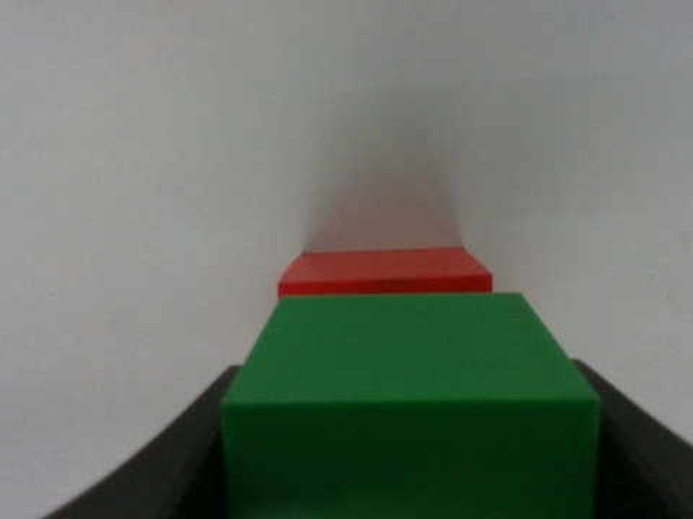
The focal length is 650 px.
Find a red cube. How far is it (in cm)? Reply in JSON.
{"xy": [384, 270], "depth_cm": 16.4}
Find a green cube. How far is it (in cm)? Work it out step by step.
Location: (410, 389)
Edges: (223, 406), (598, 406)
Span in the image = 598 - 223 = 375 px
Actual span: about 5.3 cm
Distance from the camera = focal length * actual span / span in the image = 650 * 5.3 / 375 = 9.2 cm
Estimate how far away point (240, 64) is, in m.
0.187
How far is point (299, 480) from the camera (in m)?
0.092
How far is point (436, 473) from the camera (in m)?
0.092
